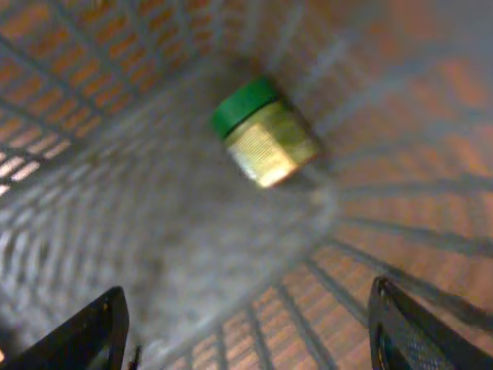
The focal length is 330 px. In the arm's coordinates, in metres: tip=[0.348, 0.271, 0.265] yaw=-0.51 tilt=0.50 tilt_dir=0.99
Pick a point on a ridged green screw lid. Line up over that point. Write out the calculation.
Ridged green screw lid: pixel (256, 93)
Spot straight below the gripper: (229, 228)
Offset right in the image ≈ 0.021 m
Offset up in the image ≈ 0.121 m
Image right, in the arm's axes = (cos(yaw), sin(yaw)) = (cos(-0.51), sin(-0.51)) = (0.873, -0.488)
Image up, in the arm's axes = (-sin(yaw), cos(yaw)) = (0.488, 0.873)
Move = offset right × image right + offset up × image up = 0.021 × (0.873, -0.488) + 0.121 × (0.488, 0.873) = (0.077, 0.095) m
Goal = tip + move = (0.348, 0.271) + (0.077, 0.095) = (0.425, 0.366) m
Length of the move = √(0.077² + 0.095²) = 0.122 m
Lined up already (within 0.02 m)? 0.122 ≥ 0.02, so no
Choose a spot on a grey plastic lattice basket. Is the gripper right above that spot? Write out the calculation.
Grey plastic lattice basket: pixel (69, 88)
Spot straight below the gripper: (229, 228)
Offset right in the image ≈ -0.125 m
Offset up in the image ≈ 0.113 m
Image right, in the arm's axes = (cos(yaw), sin(yaw)) = (cos(-0.51), sin(-0.51)) = (0.873, -0.488)
Image up, in the arm's axes = (-sin(yaw), cos(yaw)) = (0.488, 0.873)
Move = offset right × image right + offset up × image up = -0.125 × (0.873, -0.488) + 0.113 × (0.488, 0.873) = (-0.054, 0.160) m
Goal = tip + move = (0.348, 0.271) + (-0.054, 0.160) = (0.294, 0.431) m
Length of the move = √((-0.054)² + 0.160²) = 0.169 m
Lined up (within 0.02 m)? 0.169 ≥ 0.02, so no
